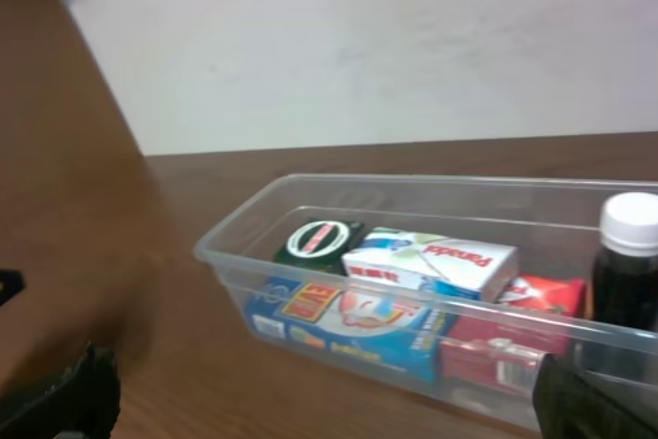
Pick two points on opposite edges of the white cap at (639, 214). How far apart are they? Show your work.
Physical size ≈ 3.1 cm
Opposite edges: (635, 254), (642, 192)
Size in pixels = √((642 - 635)² + (254 - 192)²) = 62 px
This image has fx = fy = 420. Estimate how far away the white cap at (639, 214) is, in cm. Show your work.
Depth = focal length · physical size / size in pixels = 420 · 3.1 / 62 = 21.0 cm
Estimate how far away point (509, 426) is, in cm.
24.6
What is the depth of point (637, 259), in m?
0.205
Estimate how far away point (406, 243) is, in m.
0.317
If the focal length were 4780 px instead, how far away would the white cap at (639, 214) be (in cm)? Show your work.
Depth = focal length · physical size / size in pixels = 4780 · 3.1 / 62 = 239.0 cm
